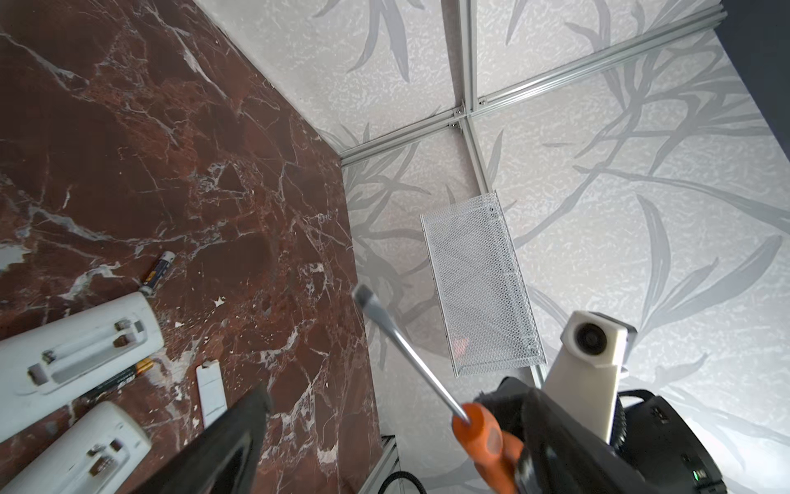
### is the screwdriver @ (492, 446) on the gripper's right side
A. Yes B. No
A.

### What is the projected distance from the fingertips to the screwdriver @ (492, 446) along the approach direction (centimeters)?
1.9 centimeters.

